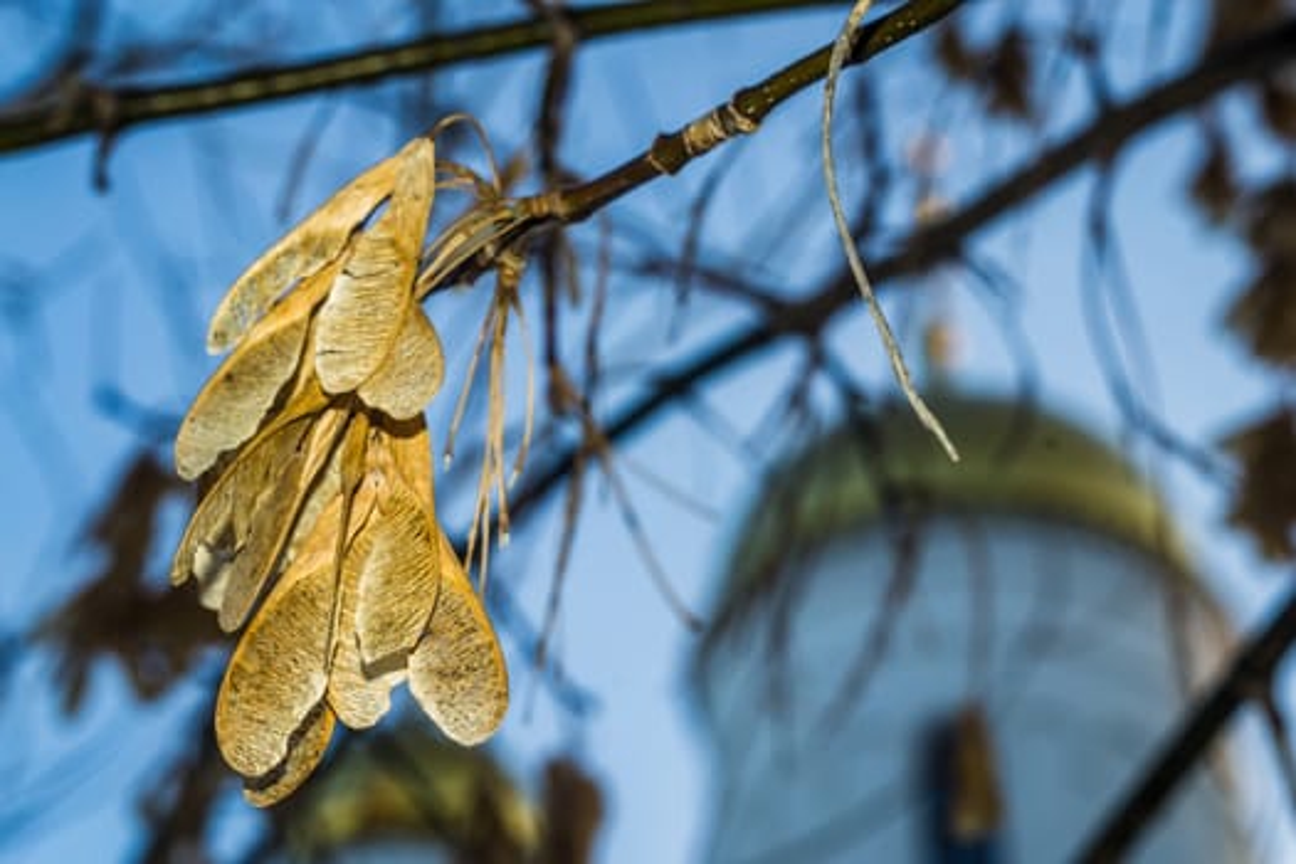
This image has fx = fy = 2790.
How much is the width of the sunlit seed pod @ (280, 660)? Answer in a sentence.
The width of the sunlit seed pod @ (280, 660) is 0.012 m.
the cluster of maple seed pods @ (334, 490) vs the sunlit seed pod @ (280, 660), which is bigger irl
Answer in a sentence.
Between the cluster of maple seed pods @ (334, 490) and the sunlit seed pod @ (280, 660), the one that would be longer end to end is the cluster of maple seed pods.
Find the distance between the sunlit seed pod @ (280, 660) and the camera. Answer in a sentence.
The depth of the sunlit seed pod @ (280, 660) is 0.342 m.
